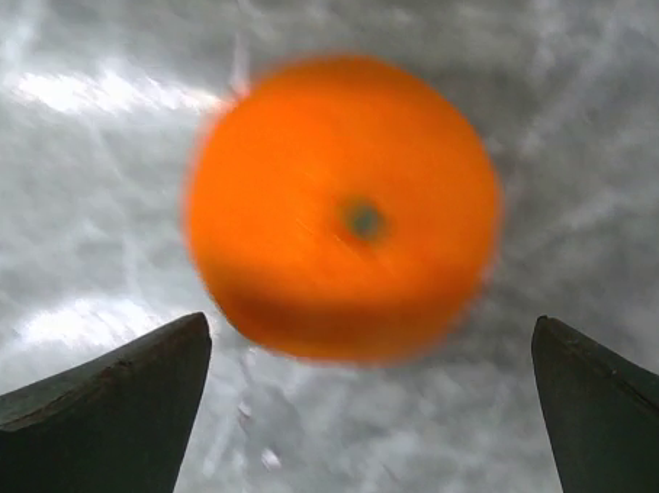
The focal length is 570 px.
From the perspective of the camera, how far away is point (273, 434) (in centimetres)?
19.8

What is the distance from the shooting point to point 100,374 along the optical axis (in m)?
0.105

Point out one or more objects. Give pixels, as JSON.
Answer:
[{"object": "orange", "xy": [341, 206]}]

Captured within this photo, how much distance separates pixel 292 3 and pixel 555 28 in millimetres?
80

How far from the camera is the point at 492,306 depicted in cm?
18.6

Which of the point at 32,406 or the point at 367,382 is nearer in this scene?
the point at 32,406

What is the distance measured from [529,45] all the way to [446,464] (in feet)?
0.470

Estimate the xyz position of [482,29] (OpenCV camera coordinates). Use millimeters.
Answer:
(46, -66, 171)

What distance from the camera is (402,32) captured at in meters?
0.172

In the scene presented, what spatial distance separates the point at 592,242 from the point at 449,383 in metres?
0.068

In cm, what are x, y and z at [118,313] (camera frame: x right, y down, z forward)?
(-6.8, 2.2, 19.3)

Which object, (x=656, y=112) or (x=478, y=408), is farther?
(x=478, y=408)

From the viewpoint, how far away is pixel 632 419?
0.276 feet

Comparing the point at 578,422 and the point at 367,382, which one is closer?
the point at 578,422

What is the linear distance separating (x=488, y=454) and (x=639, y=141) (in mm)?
118

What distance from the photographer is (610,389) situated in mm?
93

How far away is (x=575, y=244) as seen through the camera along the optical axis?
7.13 inches

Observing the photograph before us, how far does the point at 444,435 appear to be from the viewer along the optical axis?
19.6 cm
